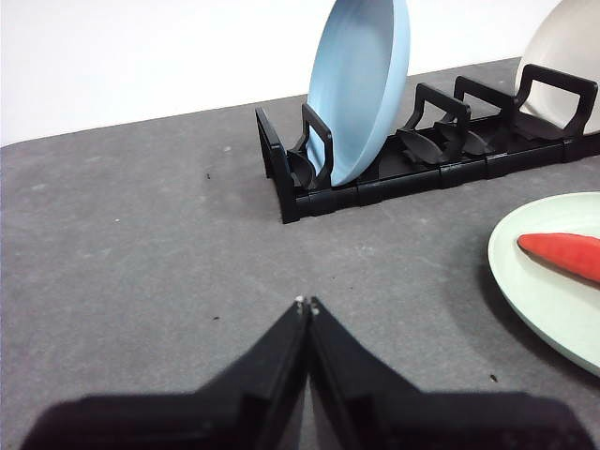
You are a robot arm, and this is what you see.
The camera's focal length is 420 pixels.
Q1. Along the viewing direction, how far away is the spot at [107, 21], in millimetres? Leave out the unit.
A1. 645

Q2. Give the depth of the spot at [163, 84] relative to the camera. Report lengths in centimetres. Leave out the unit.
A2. 70.9

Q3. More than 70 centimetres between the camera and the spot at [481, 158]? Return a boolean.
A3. False

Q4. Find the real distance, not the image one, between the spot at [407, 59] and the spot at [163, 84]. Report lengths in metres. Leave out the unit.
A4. 0.512

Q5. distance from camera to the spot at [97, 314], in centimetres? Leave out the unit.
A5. 31.9

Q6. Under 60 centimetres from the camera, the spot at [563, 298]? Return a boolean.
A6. True

